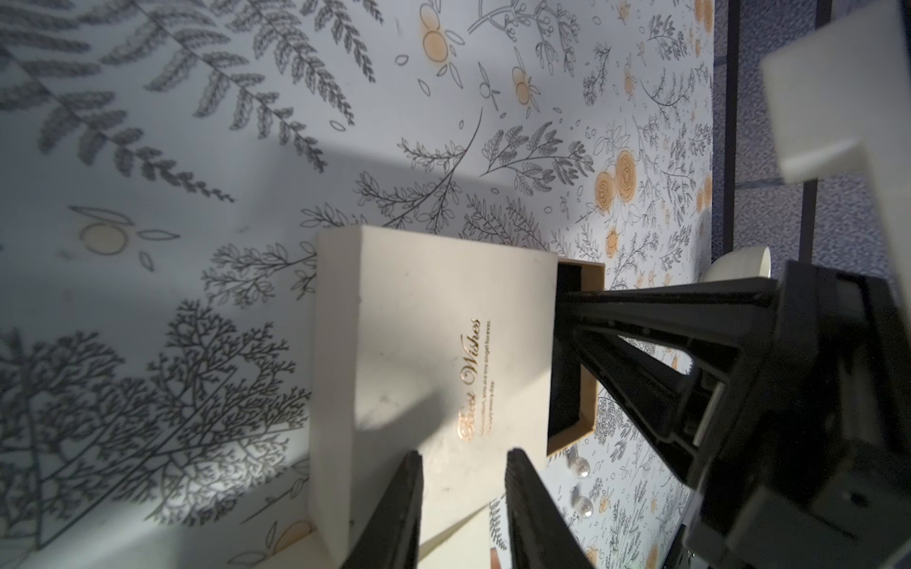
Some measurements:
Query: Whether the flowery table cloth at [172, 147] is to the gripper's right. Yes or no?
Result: No.
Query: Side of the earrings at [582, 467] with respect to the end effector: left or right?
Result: Right.
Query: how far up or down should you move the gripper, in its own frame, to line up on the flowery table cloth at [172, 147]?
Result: 8.0 cm up.
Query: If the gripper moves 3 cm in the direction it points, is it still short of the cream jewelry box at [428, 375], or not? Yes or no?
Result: No.
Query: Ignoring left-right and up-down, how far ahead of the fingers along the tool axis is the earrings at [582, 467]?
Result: 8.4 cm.
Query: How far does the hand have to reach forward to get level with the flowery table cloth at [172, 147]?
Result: 2.7 cm.
